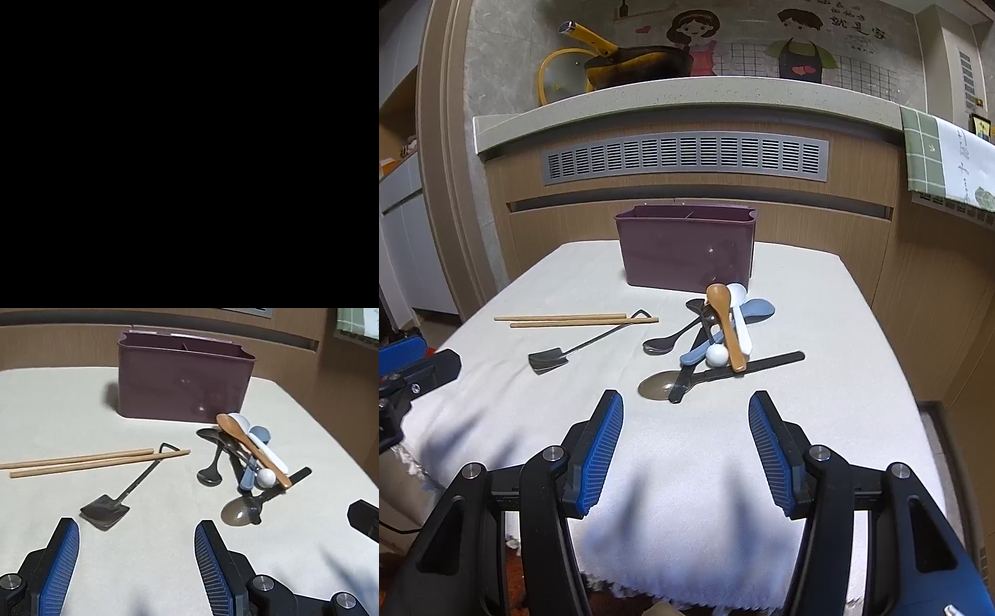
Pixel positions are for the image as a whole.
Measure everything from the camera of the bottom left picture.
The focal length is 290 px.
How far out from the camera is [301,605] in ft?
0.251

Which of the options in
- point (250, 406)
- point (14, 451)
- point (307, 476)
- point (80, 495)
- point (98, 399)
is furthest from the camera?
point (250, 406)

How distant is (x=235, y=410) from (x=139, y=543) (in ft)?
0.860

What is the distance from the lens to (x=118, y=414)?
40.3cm

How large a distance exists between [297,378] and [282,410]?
0.211 meters

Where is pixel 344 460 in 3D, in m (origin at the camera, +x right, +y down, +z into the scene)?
(0.248, 0.000, 0.419)

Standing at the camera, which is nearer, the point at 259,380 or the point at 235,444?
the point at 235,444

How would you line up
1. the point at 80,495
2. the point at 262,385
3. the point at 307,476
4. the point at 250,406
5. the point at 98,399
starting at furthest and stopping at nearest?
the point at 262,385, the point at 250,406, the point at 98,399, the point at 307,476, the point at 80,495

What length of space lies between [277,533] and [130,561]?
0.477 ft

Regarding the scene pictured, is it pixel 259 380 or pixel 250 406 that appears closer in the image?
pixel 250 406

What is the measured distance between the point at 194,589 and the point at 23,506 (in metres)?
0.170

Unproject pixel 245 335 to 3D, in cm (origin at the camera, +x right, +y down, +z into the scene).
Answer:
(12.9, -26.7, 58.5)

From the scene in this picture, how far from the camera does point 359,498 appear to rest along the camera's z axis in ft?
1.146

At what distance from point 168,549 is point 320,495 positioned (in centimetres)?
20.8

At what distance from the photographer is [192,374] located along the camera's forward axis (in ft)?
1.231

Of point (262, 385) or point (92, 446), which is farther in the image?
point (262, 385)

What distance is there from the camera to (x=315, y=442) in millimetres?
447

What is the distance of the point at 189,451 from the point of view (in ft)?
1.166

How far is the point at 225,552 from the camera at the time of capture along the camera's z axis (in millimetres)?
97

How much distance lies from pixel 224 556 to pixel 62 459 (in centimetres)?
25.8

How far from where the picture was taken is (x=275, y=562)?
0.249 metres

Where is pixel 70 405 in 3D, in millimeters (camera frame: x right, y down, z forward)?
(-173, -82, 402)

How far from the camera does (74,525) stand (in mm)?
110
